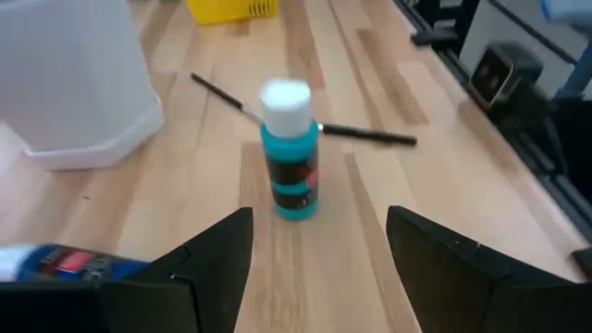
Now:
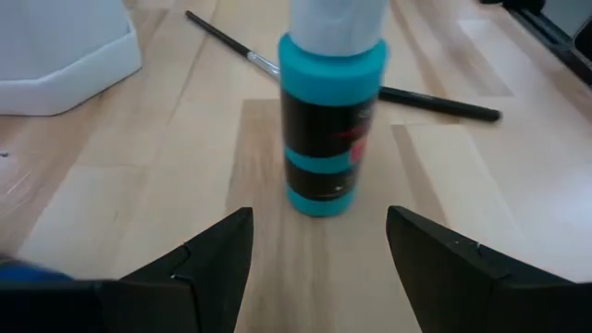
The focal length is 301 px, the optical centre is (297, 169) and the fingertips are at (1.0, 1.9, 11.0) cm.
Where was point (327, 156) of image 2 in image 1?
[294, 184]
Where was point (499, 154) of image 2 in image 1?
[415, 169]
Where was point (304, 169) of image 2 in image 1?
[282, 192]
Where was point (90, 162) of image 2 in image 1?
[144, 197]
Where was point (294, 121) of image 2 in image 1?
[273, 169]
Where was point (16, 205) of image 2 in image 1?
[101, 232]
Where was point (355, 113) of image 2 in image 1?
[305, 164]
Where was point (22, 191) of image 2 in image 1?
[103, 222]
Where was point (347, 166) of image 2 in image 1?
[306, 188]
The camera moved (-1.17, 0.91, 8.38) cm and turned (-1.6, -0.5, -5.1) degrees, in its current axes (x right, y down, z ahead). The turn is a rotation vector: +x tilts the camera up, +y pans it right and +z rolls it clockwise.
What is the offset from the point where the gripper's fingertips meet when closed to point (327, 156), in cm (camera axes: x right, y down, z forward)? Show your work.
Match in image 1: (294, 184)
Lens distortion: small
With the camera's turn undone = (294, 184) rotated by (1.6, 0.5, 5.1) degrees = (296, 175)
Shift in x = 296 − 327 = -31 px
Pixels from centre = 296 − 297 = -1 px
Depth = (focal length × move right − pixels from centre × move ahead) / shift = (301 × (-1.17) − (-1) × 8.38) / (-31) = (-352.17 − (-8.38)) / (-31) = -343.79 / (-31) = 11.1 cm
Right of the camera = (x − centre x) × depth / focal length = (327 − 297) × 11.1 / 301 = 1.1 cm
Down from the camera = (y − centre y) × depth / focal length = (156 − 169) × 11.1 / 301 = -0.5 cm
From the fingertips = (right, down, depth) − fingertips = (1.1, -0.5, 11.1) − (1.0, 1.9, 11.0) = (0.1, -2.4, 0.1) cm
Would closing now pinch that exact spot? no
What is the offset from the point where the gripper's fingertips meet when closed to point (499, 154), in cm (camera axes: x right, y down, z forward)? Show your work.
Match in image 1: (415, 169)
Lens distortion: small
With the camera's turn undone = (415, 169) rotated by (1.6, 0.5, 5.1) degrees = (418, 171)
Shift in x = 418 − 499 = -81 px
Pixels from centre = 418 − 297 = 121 px
Depth = (focal length × move right − pixels from centre × move ahead) / shift = (301 × (-1.17) − 121 × 8.38) / (-81) = (-352.17 − 1013.98) / (-81) = -1366.15 / (-81) = 16.9 cm
Right of the camera = (x − centre x) × depth / focal length = (499 − 297) × 16.9 / 301 = 11.3 cm
Down from the camera = (y − centre y) × depth / focal length = (154 − 169) × 16.9 / 301 = -0.8 cm
From the fingertips = (right, down, depth) − fingertips = (11.3, -0.8, 16.9) − (1.0, 1.9, 11.0) = (10.3, -2.7, 5.9) cm
Would closing now pinch that exact spot? no
